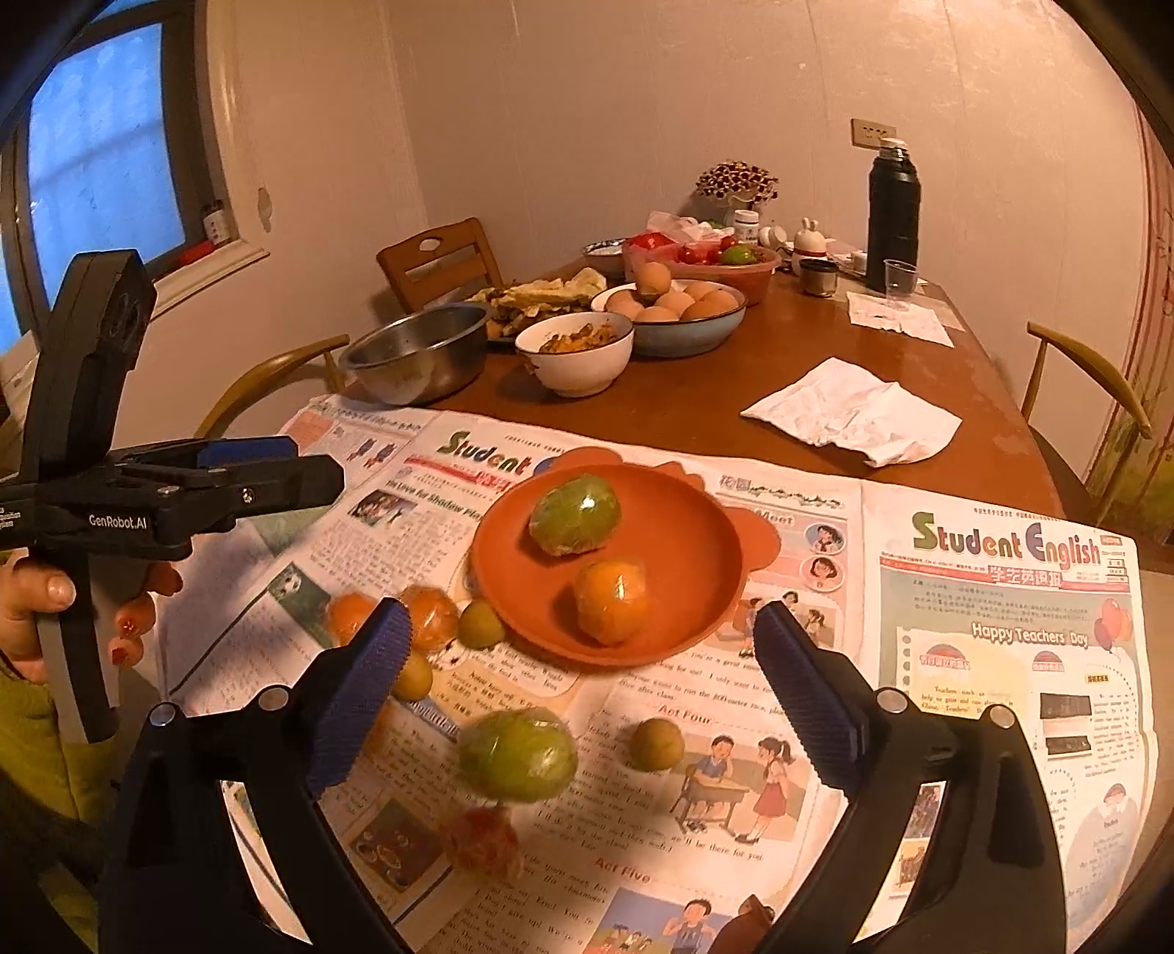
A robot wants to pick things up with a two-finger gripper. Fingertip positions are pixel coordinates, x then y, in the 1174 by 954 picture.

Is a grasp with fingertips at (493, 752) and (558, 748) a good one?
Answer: No

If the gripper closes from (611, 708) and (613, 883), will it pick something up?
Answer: No

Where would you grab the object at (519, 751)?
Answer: [[516, 834], [542, 700]]

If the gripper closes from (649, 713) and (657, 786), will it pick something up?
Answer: Yes

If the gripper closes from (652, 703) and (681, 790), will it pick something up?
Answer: Yes

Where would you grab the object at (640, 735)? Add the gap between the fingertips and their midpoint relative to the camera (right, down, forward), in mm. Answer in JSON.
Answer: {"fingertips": [[649, 712], [667, 785]], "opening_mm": 37, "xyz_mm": [33, 114, 169]}

